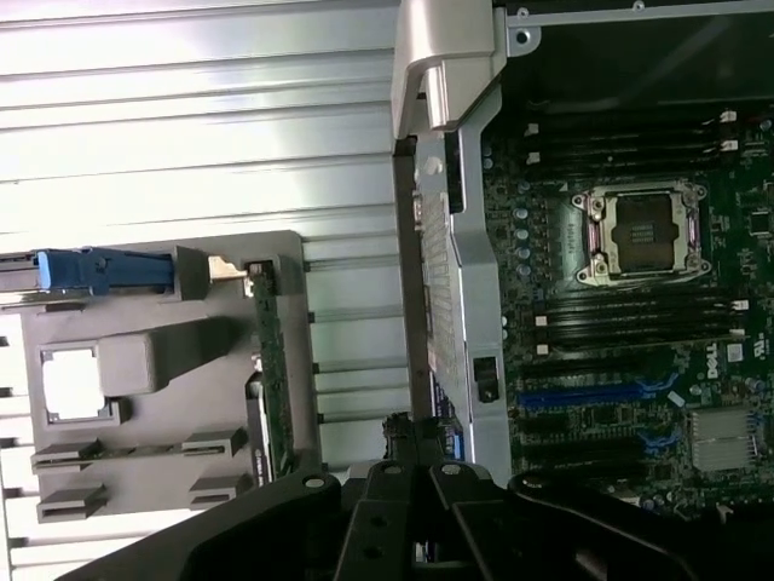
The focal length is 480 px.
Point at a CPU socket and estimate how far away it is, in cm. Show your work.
Pixel: (643, 239)
Opposite edges: (586, 237), (699, 229)
Size in the image = √((699 - 586)² + (237 - 229)²) = 113 px
Physical size ≈ 8.5 cm
Distance = focal length × physical size / size in the image = 480 × 8.5 / 113 = 36.1 cm
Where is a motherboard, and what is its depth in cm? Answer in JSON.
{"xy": [630, 218], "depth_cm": 35.0}
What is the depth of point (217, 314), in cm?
36.4
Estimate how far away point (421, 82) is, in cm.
22.8
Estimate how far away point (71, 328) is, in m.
0.361
